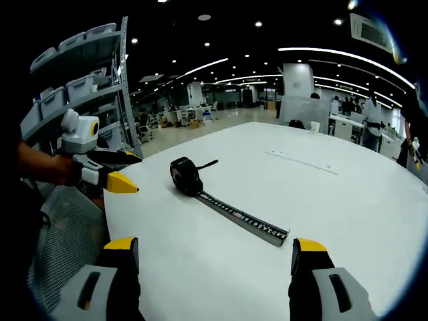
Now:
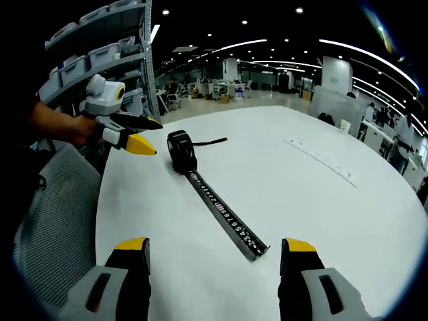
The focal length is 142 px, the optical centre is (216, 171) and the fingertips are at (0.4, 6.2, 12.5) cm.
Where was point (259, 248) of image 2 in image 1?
[282, 234]
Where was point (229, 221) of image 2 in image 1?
[250, 222]
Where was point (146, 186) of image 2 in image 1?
[157, 214]
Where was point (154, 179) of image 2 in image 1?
[164, 207]
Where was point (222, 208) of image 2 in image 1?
[240, 215]
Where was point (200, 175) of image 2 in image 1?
[209, 194]
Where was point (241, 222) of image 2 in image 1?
[260, 221]
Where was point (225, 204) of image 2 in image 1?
[241, 211]
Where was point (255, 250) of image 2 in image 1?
[280, 236]
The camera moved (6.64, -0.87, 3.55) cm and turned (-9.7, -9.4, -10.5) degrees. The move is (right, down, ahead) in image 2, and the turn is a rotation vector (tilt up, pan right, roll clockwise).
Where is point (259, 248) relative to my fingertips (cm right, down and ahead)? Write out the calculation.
In image 1: (282, 234)
Lens distortion: too large to triangulate
Depth by eye ≈ 16.0 cm
Right of the camera ≈ 5.7 cm
Down from the camera ≈ 10.0 cm
Offset = (right, down, depth) - fingertips = (5.7, 10.0, 16.0) - (0.4, 6.2, 12.5) = (5.3, 3.8, 3.5) cm
If I closed now, would that point be between the fingertips? no
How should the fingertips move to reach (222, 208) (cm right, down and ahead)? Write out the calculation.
In image 1: (240, 215)
Lens distortion: small
Without the rotation = (240, 215) rotated by (9.7, 9.4, 10.5) degrees = (257, 197)
Shift in x = 257 - 222 = 35 px
Pixels from centre = 257 - 216 = 41 px
Depth = (focal length * move right - pixels from centre * move ahead) / shift = (142 * 6.64 - 41 * 3.55) / 35 = (942.88 - 145.55) / 35 = 797.33 / 35 = 22.8 cm
Right of the camera ≈ 1.0 cm
Down from the camera ≈ 6.1 cm
Offset = (right, down, depth) - fingertips = (1.0, 6.1, 22.8) - (0.4, 6.2, 12.5) = (0.6, -0.1, 10.3) cm
If I closed now, would that point be between the fingertips? no
